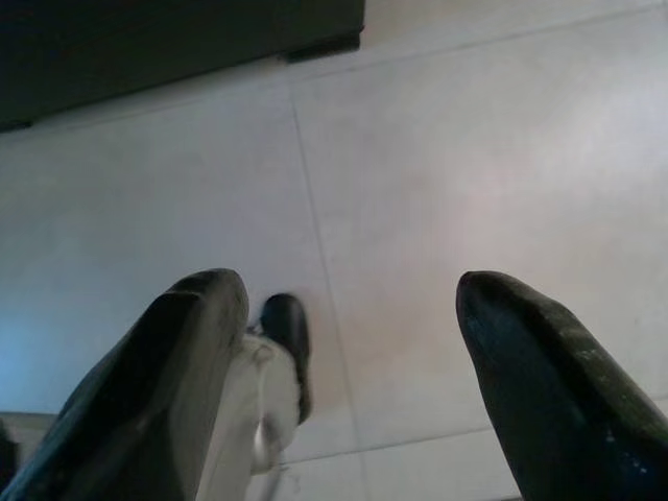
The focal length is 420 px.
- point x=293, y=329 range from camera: 23 in
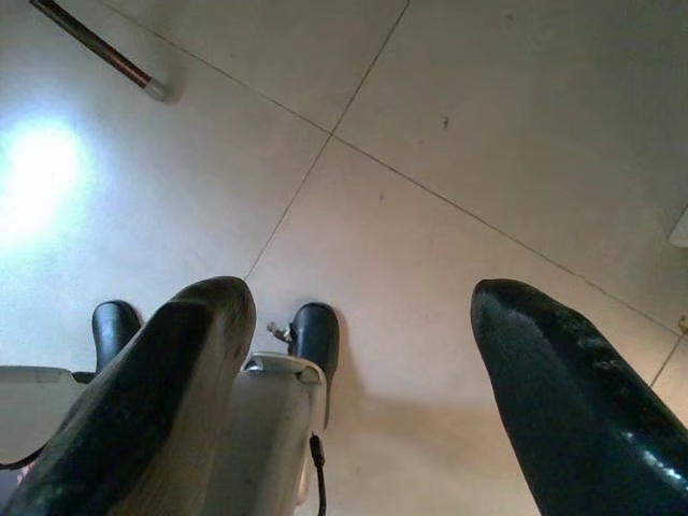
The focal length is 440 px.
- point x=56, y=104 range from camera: 26 in
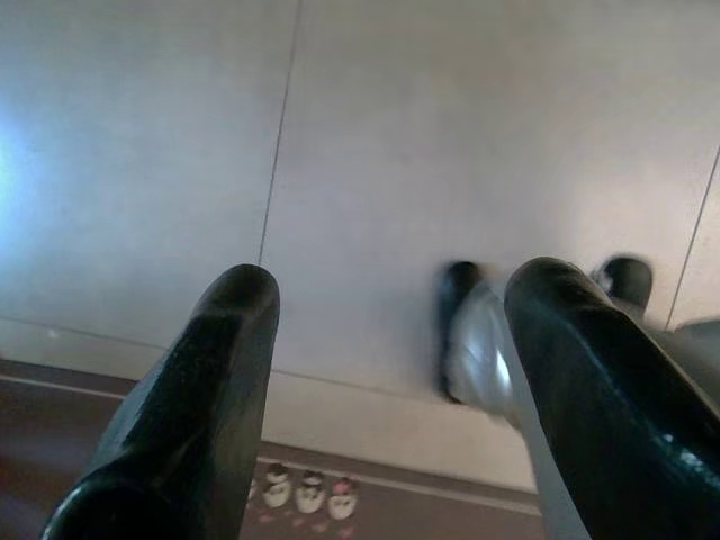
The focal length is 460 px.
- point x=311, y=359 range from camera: 25 in
